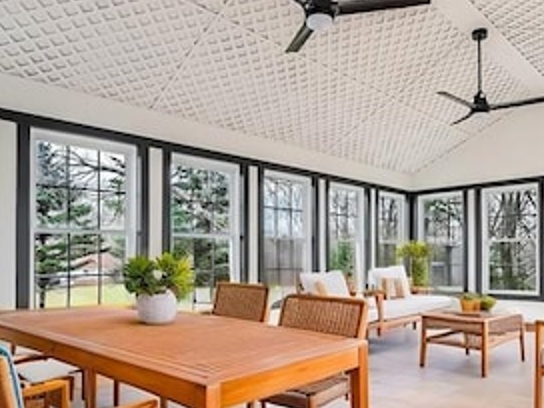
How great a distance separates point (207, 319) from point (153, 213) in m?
2.29

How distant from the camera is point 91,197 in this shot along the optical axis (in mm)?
4618

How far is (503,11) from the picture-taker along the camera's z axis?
4.00 metres

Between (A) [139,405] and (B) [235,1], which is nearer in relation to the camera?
(A) [139,405]

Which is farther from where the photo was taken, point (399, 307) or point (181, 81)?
point (399, 307)

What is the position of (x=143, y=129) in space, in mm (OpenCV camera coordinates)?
(-1156, -678, 4874)

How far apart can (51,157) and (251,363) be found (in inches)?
136

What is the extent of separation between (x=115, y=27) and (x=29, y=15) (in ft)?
1.75

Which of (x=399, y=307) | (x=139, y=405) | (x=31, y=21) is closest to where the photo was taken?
(x=139, y=405)

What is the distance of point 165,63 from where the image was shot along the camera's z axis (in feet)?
14.4

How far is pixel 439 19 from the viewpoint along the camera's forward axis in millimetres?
4353

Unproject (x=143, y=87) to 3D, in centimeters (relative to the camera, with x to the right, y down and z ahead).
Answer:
(-109, -101, 463)

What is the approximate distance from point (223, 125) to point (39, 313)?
2969 millimetres

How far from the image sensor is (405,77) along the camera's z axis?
5.30 meters

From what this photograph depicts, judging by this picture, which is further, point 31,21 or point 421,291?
point 421,291

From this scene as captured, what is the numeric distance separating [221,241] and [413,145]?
325cm

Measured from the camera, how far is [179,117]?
514 cm

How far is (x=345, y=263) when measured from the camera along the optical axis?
706cm

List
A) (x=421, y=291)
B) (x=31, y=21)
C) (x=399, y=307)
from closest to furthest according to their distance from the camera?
(x=31, y=21) → (x=399, y=307) → (x=421, y=291)

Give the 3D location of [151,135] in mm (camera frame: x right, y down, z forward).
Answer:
(-1096, -630, 4920)

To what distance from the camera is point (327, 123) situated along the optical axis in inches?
231

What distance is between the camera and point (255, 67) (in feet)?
15.3

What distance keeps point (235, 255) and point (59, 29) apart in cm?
276
